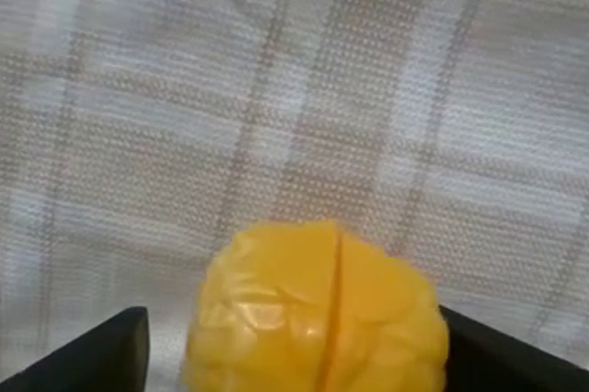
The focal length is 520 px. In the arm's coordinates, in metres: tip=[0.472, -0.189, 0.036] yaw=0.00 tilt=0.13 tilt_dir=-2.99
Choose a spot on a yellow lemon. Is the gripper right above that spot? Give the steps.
Yellow lemon: pixel (315, 356)
Where the gripper would land: (292, 326)
Gap right in the picture ≈ 0.005 m
Gap up in the picture ≈ 0.012 m, after correcting for the viewing angle (in raw pixels, the point is below the landing spot)
Picture right, in the arm's axes = (cos(yaw), sin(yaw)) = (cos(0.00), sin(0.00)) = (1.000, 0.000)
Picture up, in the arm's axes = (-sin(yaw), cos(yaw)) = (0.000, 1.000)
Move = gap right · picture right + gap up · picture up = 0.005 · (1.000, 0.000) + 0.012 · (0.000, 1.000) = (0.005, 0.012) m
Goal = tip + move = (0.472, -0.189) + (0.005, 0.012) = (0.477, -0.177) m
Distance to move = √(0.005² + 0.012²) = 0.013 m
Lined up (within 0.02 m)? 0.013 < 0.02, so yes
